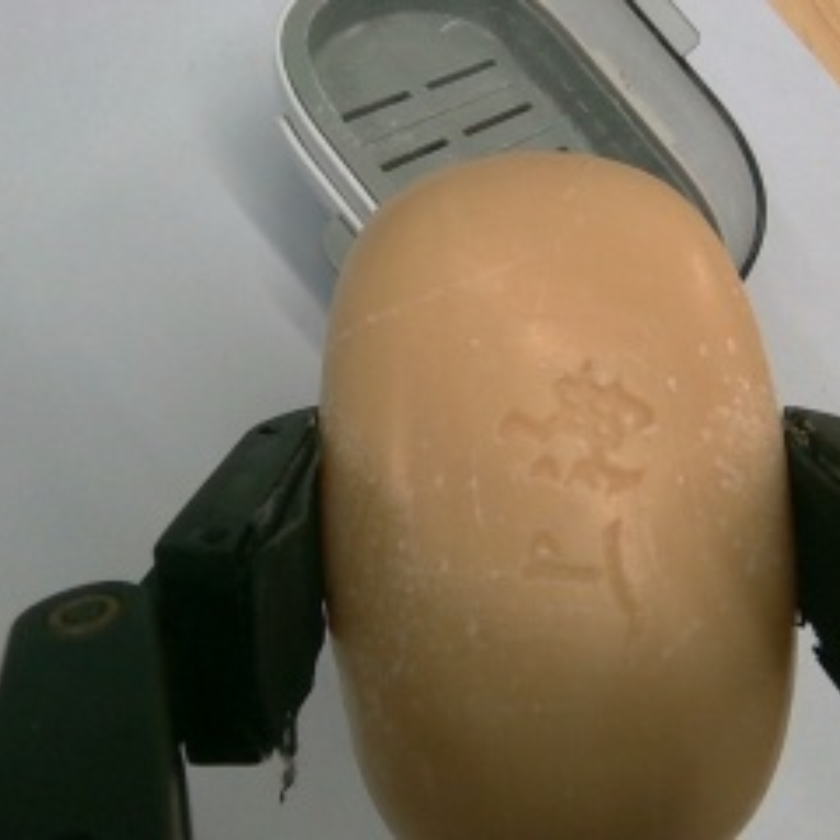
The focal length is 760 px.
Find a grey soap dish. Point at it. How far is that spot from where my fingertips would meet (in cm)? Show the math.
Where the fingertips would meet: pixel (552, 463), depth ≈ 11.2 cm
Grey soap dish: pixel (453, 92), depth ≈ 20.5 cm
Forward = object depth − fingertip depth = 20.5 − 11.2 = 9.3 cm
Right of the fingertips ≈ -1.9 cm
Down from the fingertips ≈ -9.5 cm
Total distance = √(forward² + right² + down²) = √(9.3² + (-1.9)² + (-9.5)²) = 13.4 cm
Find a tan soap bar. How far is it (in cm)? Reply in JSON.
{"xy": [558, 526], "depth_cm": 7.5}
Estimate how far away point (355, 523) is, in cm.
8.2
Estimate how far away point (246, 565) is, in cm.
6.9
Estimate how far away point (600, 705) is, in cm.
7.3
